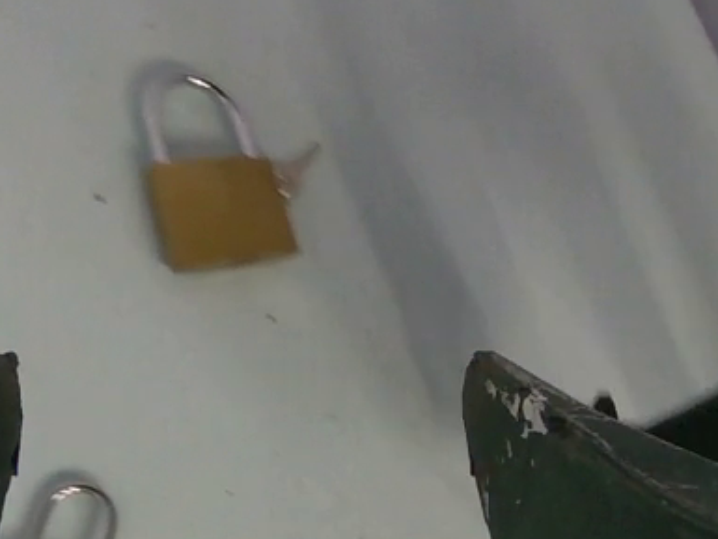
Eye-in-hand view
Q: Next, the distance between pixel (562, 228) and the point near (219, 204).
A: 0.263 m
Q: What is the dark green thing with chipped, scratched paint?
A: Probably one of your gripper's fingers
Q: Distance to pixel (562, 228) exceeds distance to pixel (263, 366) by how much?
A: 0.174 m
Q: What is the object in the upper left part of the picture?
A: It is a padlock with a key sticking out of its side.
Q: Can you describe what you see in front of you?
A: I'm looking at a pale surface with a brass-colored padlock on it, and a key sticks out of the lock's side. A curved metal loop shows at the bottom edge, and dark, worn gripper parts come in from the sides. The picture is a little blurry.
Q: Tell me the distance from the viewpoint to the point near (219, 204).
A: 0.359 m
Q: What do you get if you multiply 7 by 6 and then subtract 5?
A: 37
